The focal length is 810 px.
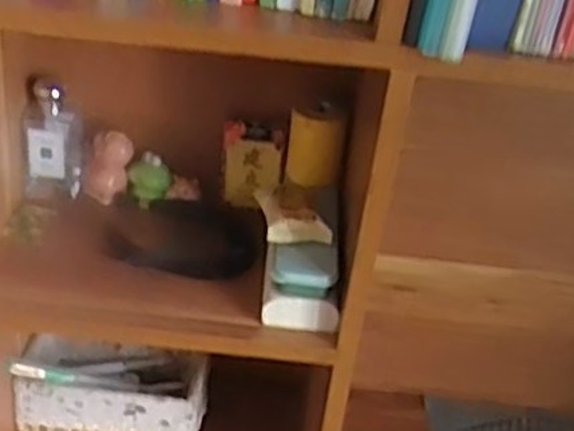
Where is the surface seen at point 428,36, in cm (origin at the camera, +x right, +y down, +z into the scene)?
(8.6, -10.8, 49.3)

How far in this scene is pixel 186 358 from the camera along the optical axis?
0.90 metres

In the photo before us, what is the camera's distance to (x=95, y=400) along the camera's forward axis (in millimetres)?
795

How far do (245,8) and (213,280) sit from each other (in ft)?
0.82

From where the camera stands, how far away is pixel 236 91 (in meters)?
0.74

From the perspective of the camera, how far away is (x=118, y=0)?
1.777 ft

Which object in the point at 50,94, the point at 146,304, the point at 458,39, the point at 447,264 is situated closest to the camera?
the point at 458,39

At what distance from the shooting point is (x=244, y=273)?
0.70 meters

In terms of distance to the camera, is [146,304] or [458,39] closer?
[458,39]

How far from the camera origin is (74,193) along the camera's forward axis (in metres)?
0.76

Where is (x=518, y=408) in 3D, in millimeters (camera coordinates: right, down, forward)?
(258, 216, 909)

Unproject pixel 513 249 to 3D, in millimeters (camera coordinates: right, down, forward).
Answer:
(233, 35, 839)

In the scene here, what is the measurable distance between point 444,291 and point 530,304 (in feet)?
0.29

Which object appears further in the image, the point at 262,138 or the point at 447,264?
the point at 447,264

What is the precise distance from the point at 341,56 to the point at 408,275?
39.7cm

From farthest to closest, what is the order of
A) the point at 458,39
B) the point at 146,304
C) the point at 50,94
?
the point at 50,94 → the point at 146,304 → the point at 458,39

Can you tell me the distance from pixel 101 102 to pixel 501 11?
41.2 centimetres

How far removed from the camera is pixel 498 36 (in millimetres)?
517

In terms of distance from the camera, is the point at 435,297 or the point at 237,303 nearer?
the point at 237,303

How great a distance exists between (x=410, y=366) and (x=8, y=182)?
0.47 m

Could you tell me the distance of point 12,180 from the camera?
737mm

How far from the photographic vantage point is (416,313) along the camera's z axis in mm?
888

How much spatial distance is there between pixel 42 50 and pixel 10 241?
0.19 metres
